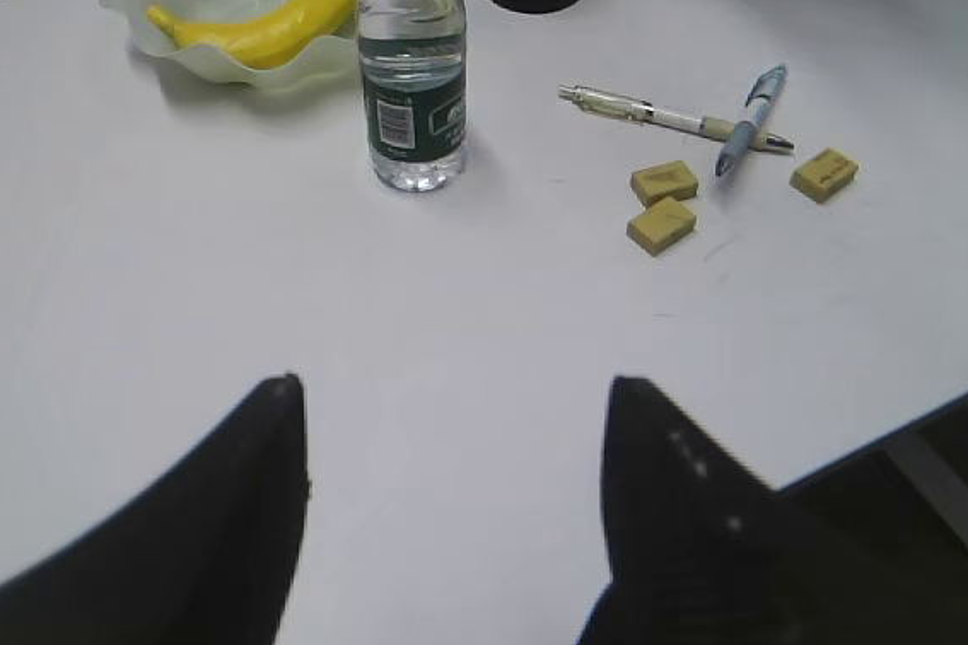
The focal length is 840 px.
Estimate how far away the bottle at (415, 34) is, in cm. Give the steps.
True size: about 5.4 cm
Endpoints: (359, 34), (465, 34)
Size in the image = 465 - 359 = 106 px
Depth = focal length * true size / size in the image = 840 * 5.4 / 106 = 42.8 cm
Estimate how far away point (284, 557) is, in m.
0.106
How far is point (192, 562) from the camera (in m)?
0.073
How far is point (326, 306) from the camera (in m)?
0.437
